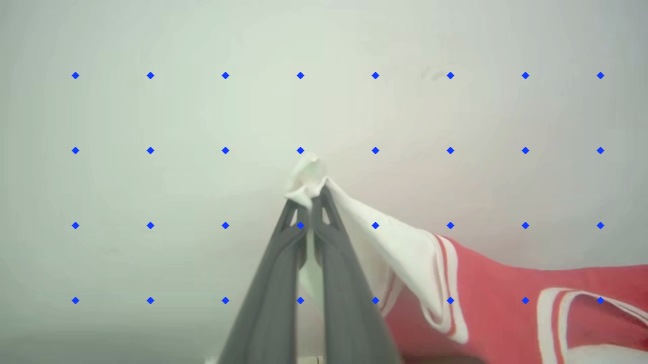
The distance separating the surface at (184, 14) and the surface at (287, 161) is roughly 6 in.
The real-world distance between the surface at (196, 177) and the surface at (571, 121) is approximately 16 in.
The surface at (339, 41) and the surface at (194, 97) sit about 6 in from each other.
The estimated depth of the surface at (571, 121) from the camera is 10 in.
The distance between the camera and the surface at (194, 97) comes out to 9 in.
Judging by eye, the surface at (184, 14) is 8 in from the camera.
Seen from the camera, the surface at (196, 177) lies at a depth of 11 in.
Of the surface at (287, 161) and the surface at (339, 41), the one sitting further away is the surface at (287, 161).
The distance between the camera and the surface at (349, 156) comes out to 11 in.
